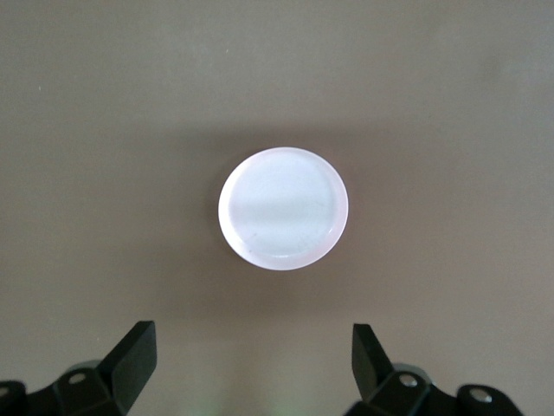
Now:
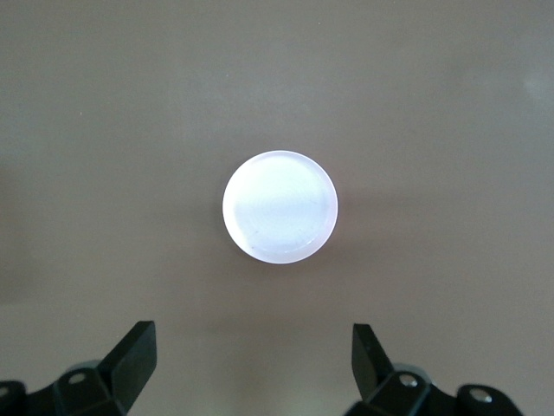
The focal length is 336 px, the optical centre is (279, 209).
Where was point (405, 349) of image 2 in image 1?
[401, 350]
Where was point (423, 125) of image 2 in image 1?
[449, 123]
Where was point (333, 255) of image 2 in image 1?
[337, 259]
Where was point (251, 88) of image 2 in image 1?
[255, 69]
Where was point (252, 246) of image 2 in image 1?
[249, 250]
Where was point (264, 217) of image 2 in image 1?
[264, 218]
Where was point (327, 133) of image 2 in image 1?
[342, 128]
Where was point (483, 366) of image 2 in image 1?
[473, 364]
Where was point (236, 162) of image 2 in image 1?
[234, 157]
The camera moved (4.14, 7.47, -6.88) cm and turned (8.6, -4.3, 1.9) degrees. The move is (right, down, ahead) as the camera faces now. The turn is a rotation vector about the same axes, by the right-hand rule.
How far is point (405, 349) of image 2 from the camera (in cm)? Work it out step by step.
Same point in image 1: (401, 350)
Lens distortion: small
Corrected for the turn = (401, 350) rotated by (-8.6, 4.3, -1.9) degrees = (448, 415)
Parallax in y = 415 - 349 = 66 px
Pixels from centre = 415 - 209 = 206 px
Depth = (focal length × move down - pixels from centre × move ahead) / parallax = (336 × 7.47 - 206 × (-6.88)) / 66 = (2509.92 - (-1417.28)) / 66 = 3927.2 / 66 = 59.5 cm
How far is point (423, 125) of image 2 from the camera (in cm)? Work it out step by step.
Same point in image 1: (449, 123)
Lens distortion: small
Corrected for the turn = (449, 123) rotated by (-8.6, 4.3, -1.9) degrees = (474, 167)
Parallax in x = 474 - 423 = 51 px
Pixels from centre = 474 - 279 = 195 px
Depth = (focal length × move right - pixels from centre × move ahead) / parallax = (336 × 4.14 - 195 × (-6.88)) / 51 = (1391.04 - (-1341.6)) / 51 = 2732.64 / 51 = 53.6 cm
